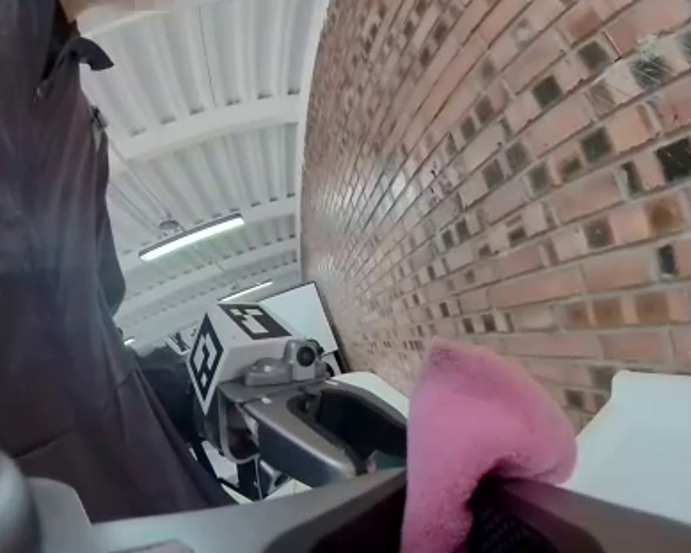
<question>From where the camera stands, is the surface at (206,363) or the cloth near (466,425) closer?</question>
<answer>It's the cloth near (466,425).</answer>
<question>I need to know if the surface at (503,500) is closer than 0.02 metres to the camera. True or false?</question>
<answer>false</answer>
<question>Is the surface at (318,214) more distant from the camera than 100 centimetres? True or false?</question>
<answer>true</answer>
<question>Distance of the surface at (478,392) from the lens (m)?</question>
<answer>Estimated at 0.08 metres.</answer>
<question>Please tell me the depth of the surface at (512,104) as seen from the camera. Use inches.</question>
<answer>The surface at (512,104) sits about 15 inches away.</answer>
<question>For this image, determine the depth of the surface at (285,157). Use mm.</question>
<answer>It's roughly 2959 millimetres from the lens.</answer>
